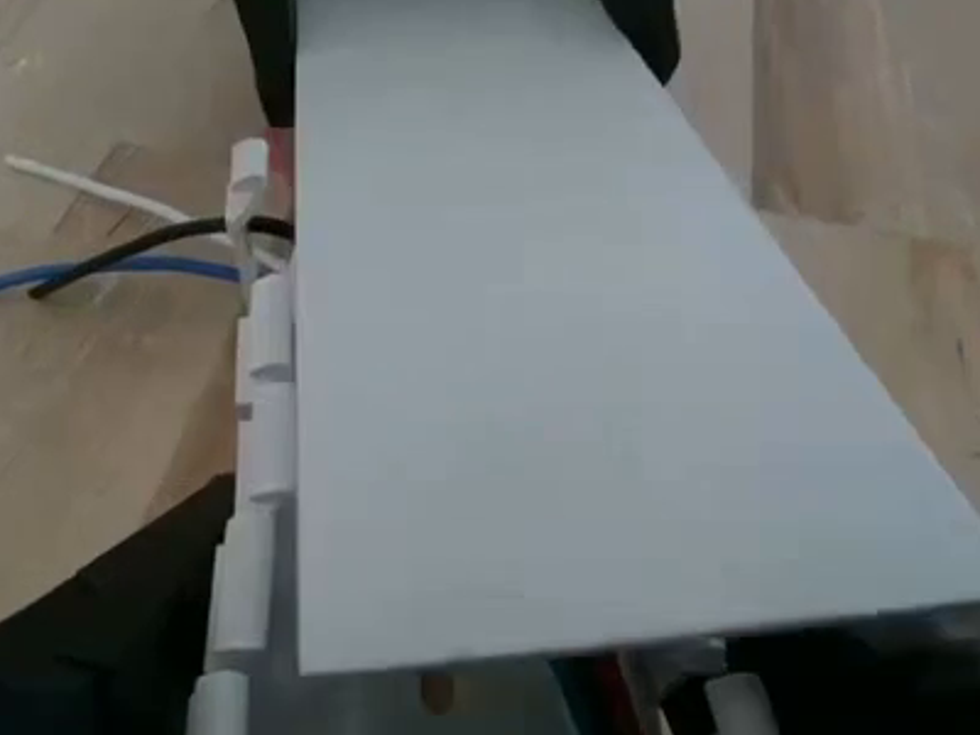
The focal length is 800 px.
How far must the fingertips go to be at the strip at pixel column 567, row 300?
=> The gap is 1.7 in.
